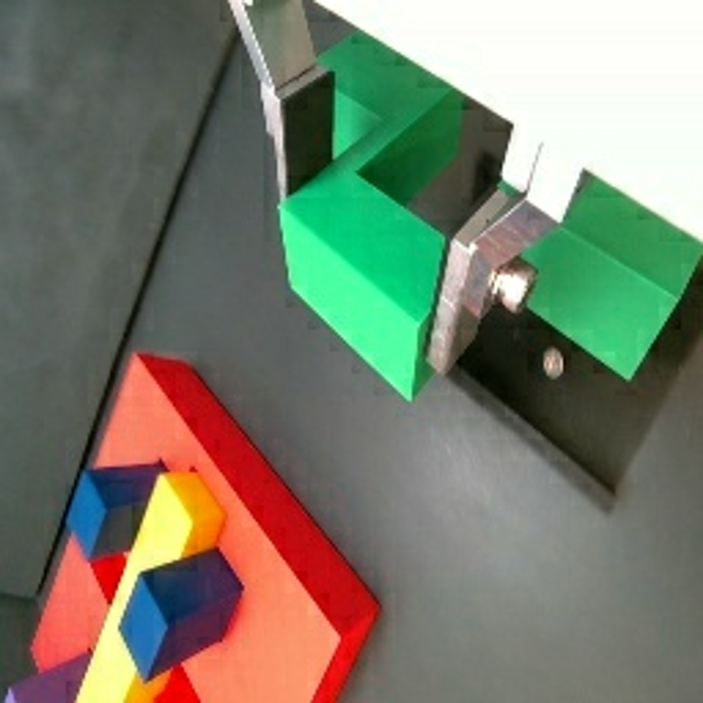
- measured distance the point at [380, 638] to the point at [28, 421] (centimetres): 38.2
- measured distance the point at [534, 363] to the point at [605, 311] (centimetres): 8.5
- measured distance the point at [624, 594] to the point at [473, 278] (centimetres): 17.9
- the point at [605, 311] depth (centimetres): 15.4
- the point at [534, 363] camera distance (centimetres): 23.7
- the point at [215, 328] distance from viewpoint (centimetres): 37.5
